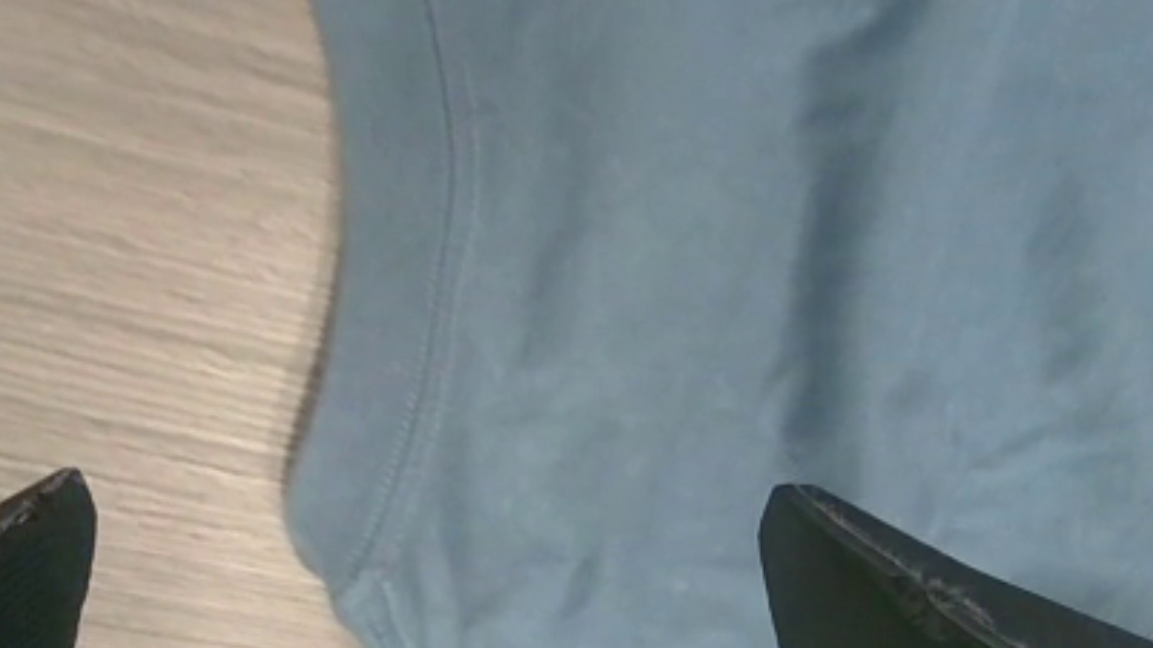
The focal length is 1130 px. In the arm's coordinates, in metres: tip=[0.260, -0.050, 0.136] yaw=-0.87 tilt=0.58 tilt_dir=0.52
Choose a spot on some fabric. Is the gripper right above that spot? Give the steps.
Fabric: pixel (850, 61)
Spot straight below the gripper: (377, 285)
Gap right in the image ~ 0.112 m
Gap up in the image ~ 0.052 m
Image right, in the arm's axes = (cos(yaw), sin(yaw)) = (cos(-0.87), sin(-0.87)) = (0.645, -0.764)
Image up, in the arm's axes = (-sin(yaw), cos(yaw)) = (0.764, 0.645)
Move = gap right * image right + gap up * image up = 0.112 * (0.645, -0.764) + 0.052 * (0.764, 0.645) = (0.112, -0.052) m
Target = tip + move = (0.260, -0.050) + (0.112, -0.052) = (0.372, -0.102) m
Distance to move = sqrt(0.112**2 + (-0.052)**2) = 0.123 m
Lined up (within 0.02 m)? 0.123 >= 0.02, so no
